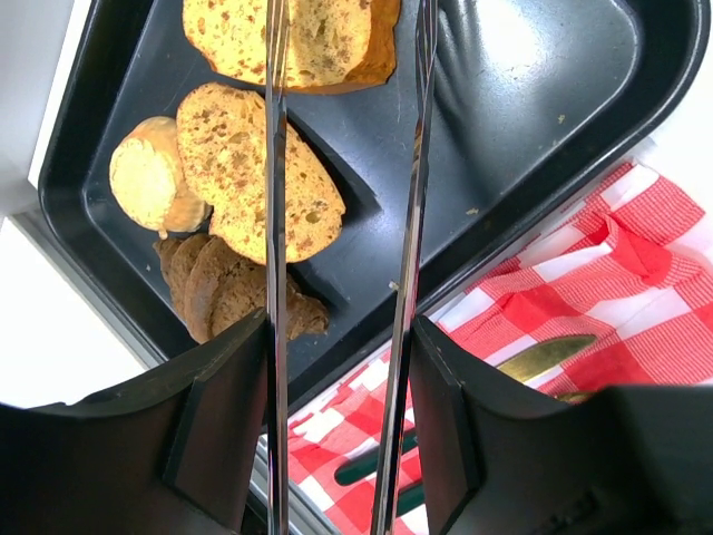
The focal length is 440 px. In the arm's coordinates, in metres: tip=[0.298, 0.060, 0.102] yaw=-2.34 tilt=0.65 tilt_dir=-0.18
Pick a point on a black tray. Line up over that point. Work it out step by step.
Black tray: pixel (535, 78)
Where the gripper would land: (413, 248)
Offset right in the image ≈ 0.049 m
Offset up in the image ≈ 0.081 m
Image right, in the arm's axes = (cos(yaw), sin(yaw)) = (cos(-2.34), sin(-2.34)) = (-0.696, -0.718)
Image up, in the arm's axes = (-sin(yaw), cos(yaw)) = (0.718, -0.696)
Move = offset right × image right + offset up × image up = 0.049 × (-0.696, -0.718) + 0.081 × (0.718, -0.696) = (0.024, -0.092) m
New position = tip + move = (0.298, 0.060) + (0.024, -0.092) = (0.322, -0.032) m
Distance to move = √(0.024² + (-0.092)²) = 0.095 m
Lined up before the move (within 0.02 m)? 0.095 ≥ 0.02, so no
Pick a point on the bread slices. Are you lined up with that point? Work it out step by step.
Bread slices: pixel (251, 167)
Where the gripper would land: (413, 248)
Offset right in the image ≈ -0.078 m
Offset up in the image ≈ 0.040 m
Image right, in the arm's axes = (cos(yaw), sin(yaw)) = (cos(-2.34), sin(-2.34)) = (-0.696, -0.718)
Image up, in the arm's axes = (-sin(yaw), cos(yaw)) = (0.718, -0.696)
Move = offset right × image right + offset up × image up = -0.078 × (-0.696, -0.718) + 0.040 × (0.718, -0.696) = (0.083, 0.028) m
New position = tip + move = (0.298, 0.060) + (0.083, 0.028) = (0.381, 0.088) m
Distance to move = √(0.083² + 0.028²) = 0.088 m
Lined up (within 0.02 m)? 0.088 ≥ 0.02, so no
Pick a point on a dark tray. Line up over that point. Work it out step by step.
Dark tray: pixel (535, 100)
Where the gripper would land: (413, 248)
Offset right in the image ≈ 0.050 m
Offset up in the image ≈ 0.072 m
Image right, in the arm's axes = (cos(yaw), sin(yaw)) = (cos(-2.34), sin(-2.34)) = (-0.696, -0.718)
Image up, in the arm's axes = (-sin(yaw), cos(yaw)) = (0.718, -0.696)
Move = offset right × image right + offset up × image up = 0.050 × (-0.696, -0.718) + 0.072 × (0.718, -0.696) = (0.017, -0.086) m
New position = tip + move = (0.298, 0.060) + (0.017, -0.086) = (0.315, -0.026) m
Distance to move = √(0.017² + (-0.086)²) = 0.088 m
Lined up before the move (within 0.02 m)? 0.088 ≥ 0.02, so no
